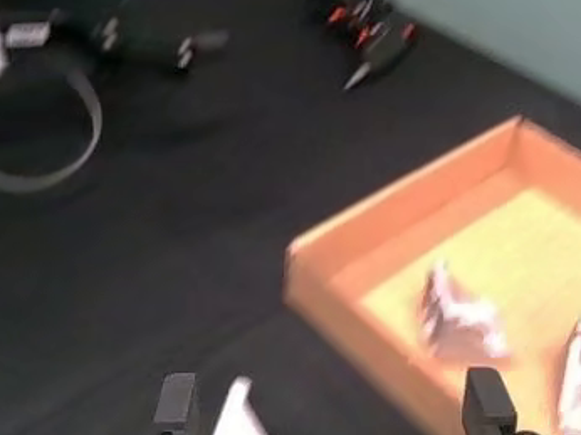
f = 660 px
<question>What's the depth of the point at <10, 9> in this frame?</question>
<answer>342 millimetres.</answer>
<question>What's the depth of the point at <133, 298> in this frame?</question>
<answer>360 millimetres.</answer>
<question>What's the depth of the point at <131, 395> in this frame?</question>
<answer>318 millimetres.</answer>
